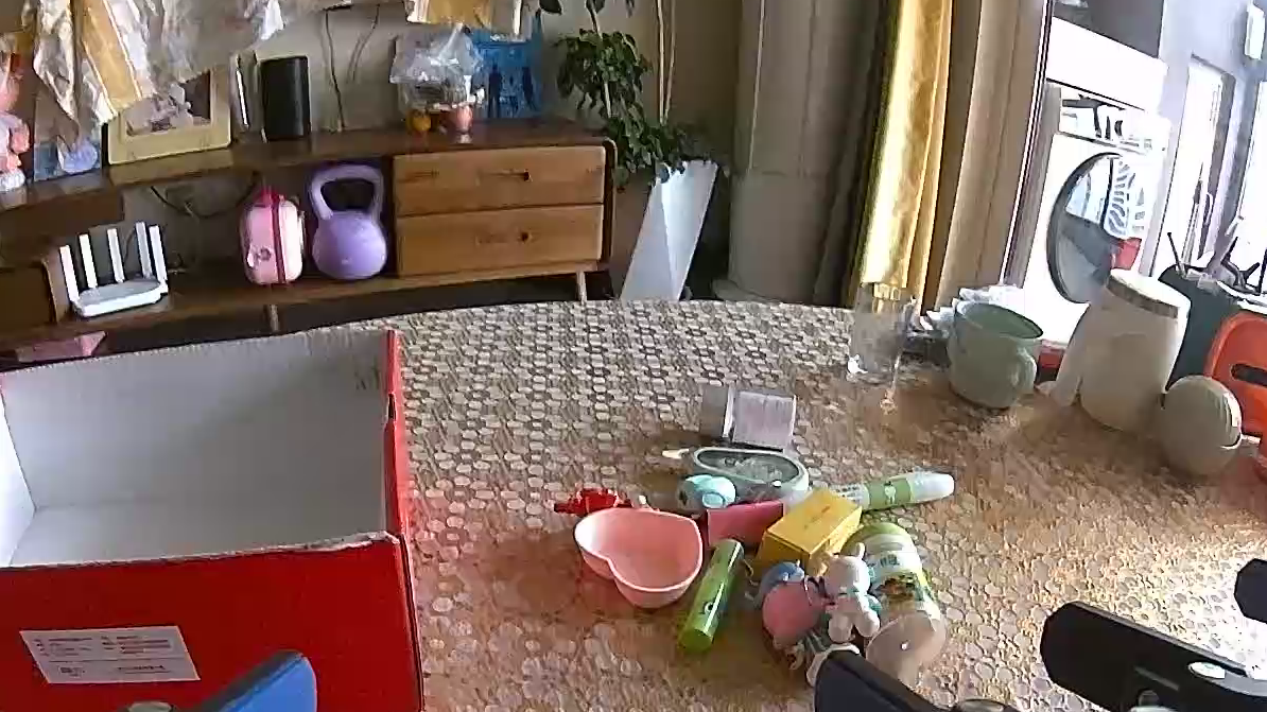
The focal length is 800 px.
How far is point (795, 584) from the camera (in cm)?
39.3
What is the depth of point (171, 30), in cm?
151.8
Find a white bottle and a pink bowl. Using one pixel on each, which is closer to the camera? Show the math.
White bottle: at (907, 640), depth ≈ 36.7 cm
Pink bowl: at (642, 549), depth ≈ 46.0 cm
Comparison: 36.7 < 46.0
Answer: white bottle
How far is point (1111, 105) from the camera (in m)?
1.690
